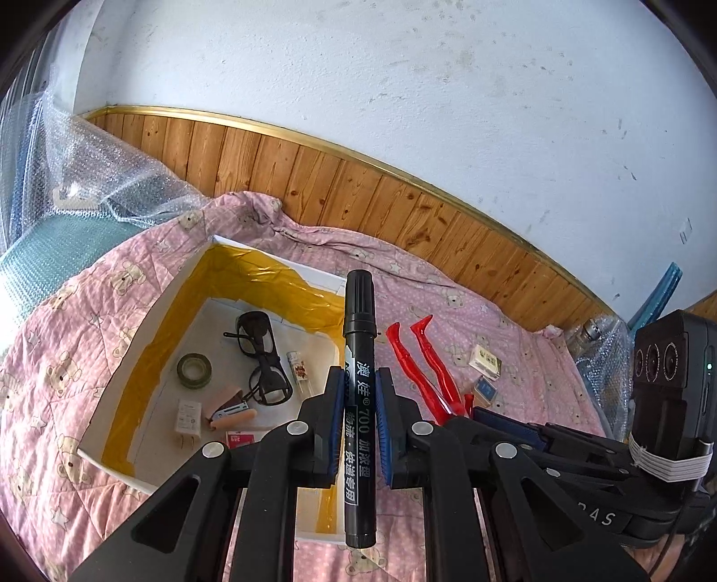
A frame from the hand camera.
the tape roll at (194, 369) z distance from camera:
30.0 cm
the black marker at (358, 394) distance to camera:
11.1 cm
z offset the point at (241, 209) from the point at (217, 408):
24.3 cm
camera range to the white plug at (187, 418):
24.3 cm
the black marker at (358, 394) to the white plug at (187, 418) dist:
24.8 cm
